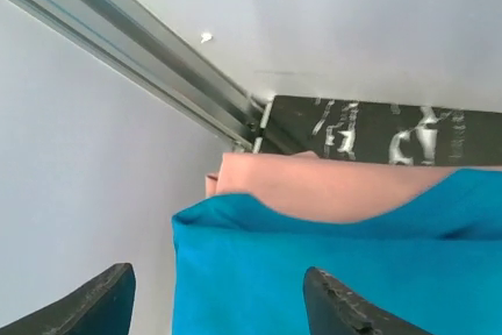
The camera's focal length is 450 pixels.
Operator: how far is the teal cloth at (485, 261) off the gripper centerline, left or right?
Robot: right 13.0 cm
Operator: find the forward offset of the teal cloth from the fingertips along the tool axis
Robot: around 4.8 cm
